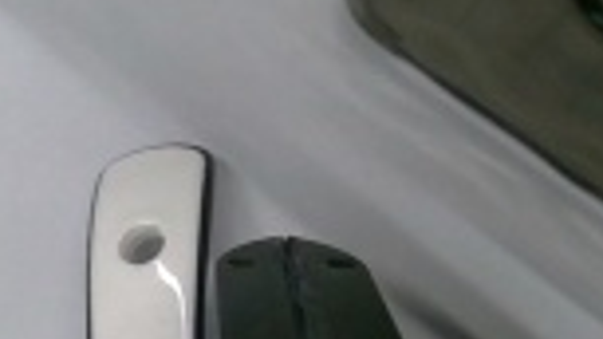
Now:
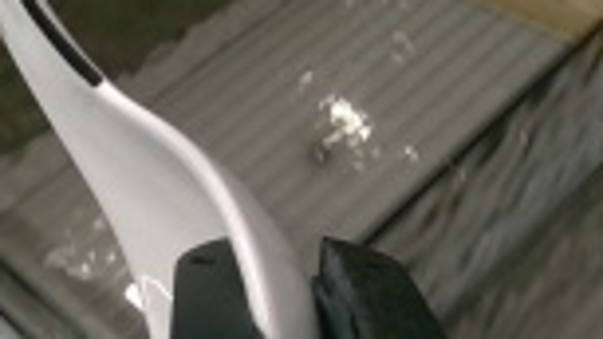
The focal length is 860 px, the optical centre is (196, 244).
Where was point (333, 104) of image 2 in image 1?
out of view
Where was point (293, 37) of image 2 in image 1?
out of view
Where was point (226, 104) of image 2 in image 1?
out of view
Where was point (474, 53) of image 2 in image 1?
out of view
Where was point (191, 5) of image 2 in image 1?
out of view
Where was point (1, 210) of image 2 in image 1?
out of view
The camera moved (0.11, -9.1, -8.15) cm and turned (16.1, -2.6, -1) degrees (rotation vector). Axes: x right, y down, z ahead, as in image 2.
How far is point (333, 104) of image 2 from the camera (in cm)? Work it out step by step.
Match in image 1: out of view, so can't triangulate
Depth by eye ≈ 33.5 cm
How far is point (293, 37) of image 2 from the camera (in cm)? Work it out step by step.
Match in image 1: out of view, so can't triangulate
Depth by eye ≈ 36.3 cm
